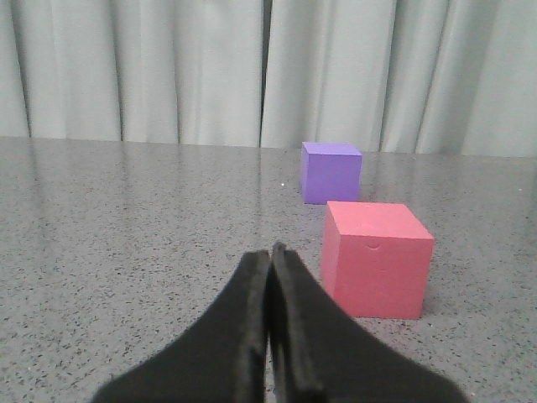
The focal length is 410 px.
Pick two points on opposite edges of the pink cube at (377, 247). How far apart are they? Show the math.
Real size ≈ 8.0 cm
Endpoints: (374, 316), (379, 203)
Apparent size = sqrt((379 - 374)^2 + (316 - 203)^2) = 113 px
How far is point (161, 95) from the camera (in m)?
0.70
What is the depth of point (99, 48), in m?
0.67
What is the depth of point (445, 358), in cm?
24.5
